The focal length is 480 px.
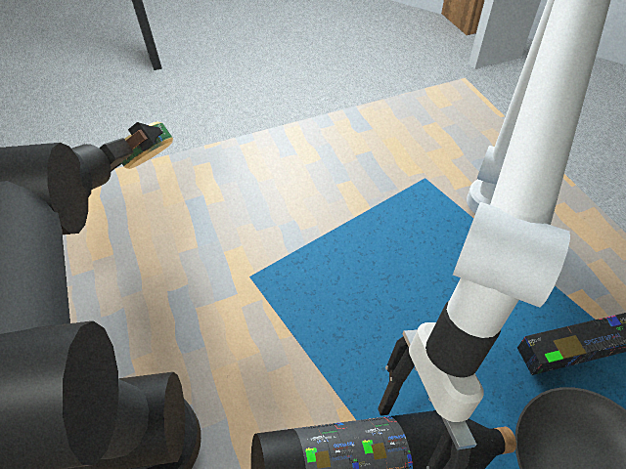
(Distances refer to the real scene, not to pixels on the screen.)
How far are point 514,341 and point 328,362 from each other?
0.285 metres

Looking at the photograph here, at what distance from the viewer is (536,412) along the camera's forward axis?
63.6 cm

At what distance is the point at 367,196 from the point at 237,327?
0.351 m

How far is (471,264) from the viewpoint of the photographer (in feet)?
1.142

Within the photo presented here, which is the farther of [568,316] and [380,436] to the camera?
[568,316]

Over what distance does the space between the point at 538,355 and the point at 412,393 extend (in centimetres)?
18.4

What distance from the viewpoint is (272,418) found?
661mm

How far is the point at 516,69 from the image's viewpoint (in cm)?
250.0

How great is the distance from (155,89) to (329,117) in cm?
166.3

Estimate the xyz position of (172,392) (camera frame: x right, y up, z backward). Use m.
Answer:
(-0.164, -0.185, -0.569)

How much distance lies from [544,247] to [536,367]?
415 millimetres

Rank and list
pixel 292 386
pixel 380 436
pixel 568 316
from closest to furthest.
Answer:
pixel 380 436
pixel 292 386
pixel 568 316

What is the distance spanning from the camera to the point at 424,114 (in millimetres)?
1069

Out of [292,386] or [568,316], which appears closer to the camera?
[292,386]

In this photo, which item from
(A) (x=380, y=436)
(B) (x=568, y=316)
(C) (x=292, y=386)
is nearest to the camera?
(A) (x=380, y=436)

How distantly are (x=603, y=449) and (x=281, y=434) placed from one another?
1.424 feet

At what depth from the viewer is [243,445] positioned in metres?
0.640

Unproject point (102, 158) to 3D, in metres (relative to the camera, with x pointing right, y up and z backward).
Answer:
(-0.267, 0.096, -0.619)

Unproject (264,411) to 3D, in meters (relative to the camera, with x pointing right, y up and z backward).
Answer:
(-0.067, -0.245, -0.667)

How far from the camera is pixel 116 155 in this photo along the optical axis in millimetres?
631

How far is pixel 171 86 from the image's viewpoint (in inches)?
96.34

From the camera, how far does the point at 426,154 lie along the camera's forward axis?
3.237 feet
